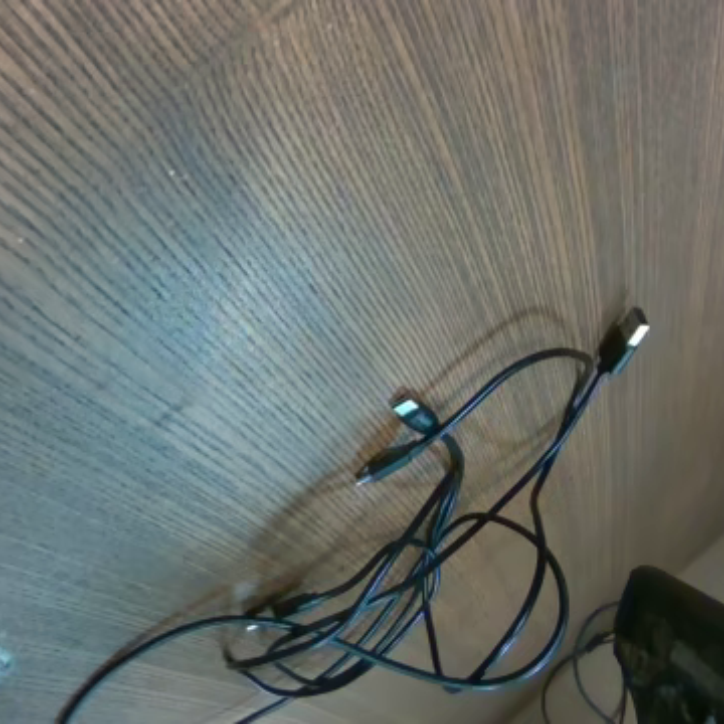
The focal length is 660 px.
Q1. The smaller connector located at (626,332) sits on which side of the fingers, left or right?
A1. right

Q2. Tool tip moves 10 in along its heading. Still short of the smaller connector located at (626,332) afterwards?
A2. No.

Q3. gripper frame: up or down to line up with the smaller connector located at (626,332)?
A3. Down.

